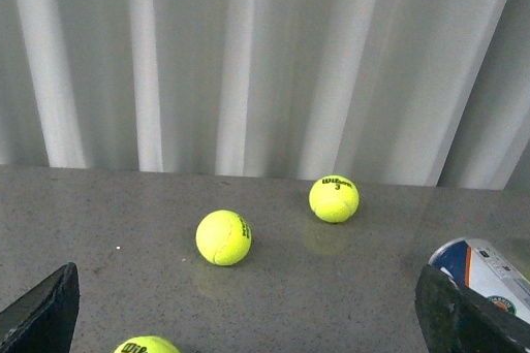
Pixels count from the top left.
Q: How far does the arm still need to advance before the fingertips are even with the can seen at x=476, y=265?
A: approximately 232 millimetres
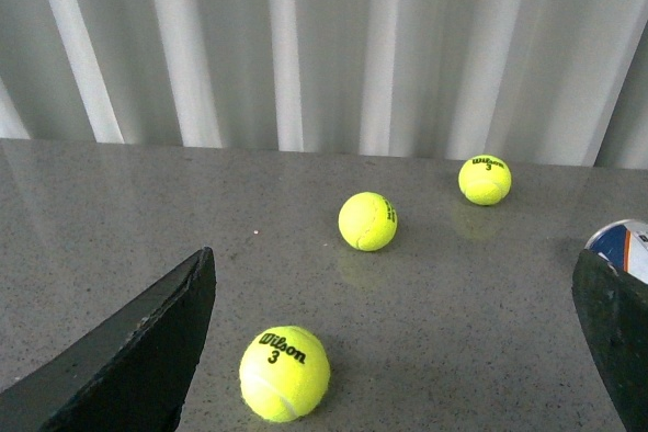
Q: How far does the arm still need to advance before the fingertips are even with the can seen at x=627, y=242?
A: approximately 253 millimetres
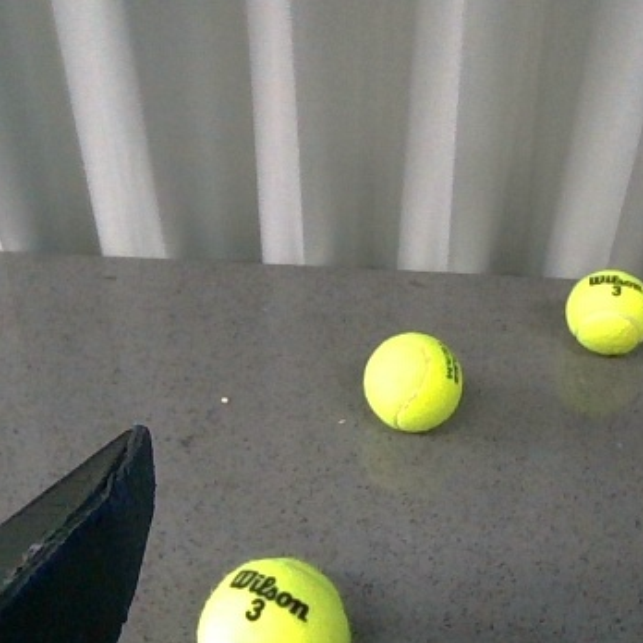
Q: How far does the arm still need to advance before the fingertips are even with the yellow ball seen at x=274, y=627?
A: approximately 125 millimetres
